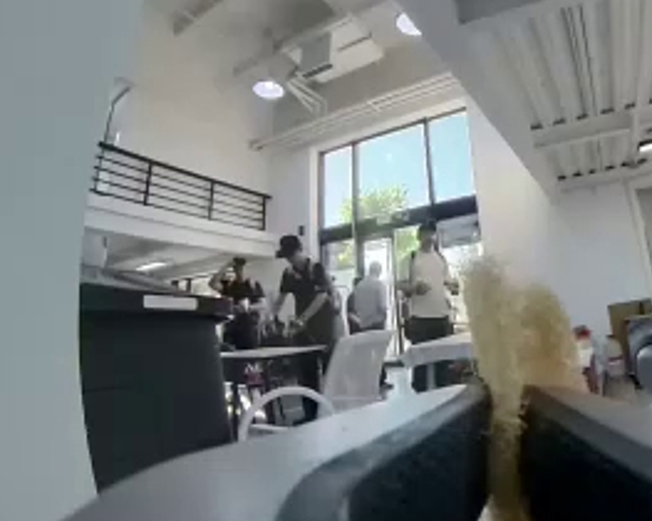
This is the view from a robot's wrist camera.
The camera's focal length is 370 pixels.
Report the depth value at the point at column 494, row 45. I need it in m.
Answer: 2.061 meters
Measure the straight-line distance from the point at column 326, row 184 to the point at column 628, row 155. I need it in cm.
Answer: 558.0 centimeters
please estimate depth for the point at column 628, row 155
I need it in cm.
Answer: 354.3 centimeters
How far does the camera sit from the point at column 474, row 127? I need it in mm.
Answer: 5362 millimeters
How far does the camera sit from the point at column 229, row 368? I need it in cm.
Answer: 368.5 centimeters
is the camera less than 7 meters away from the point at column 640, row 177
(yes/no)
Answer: Yes
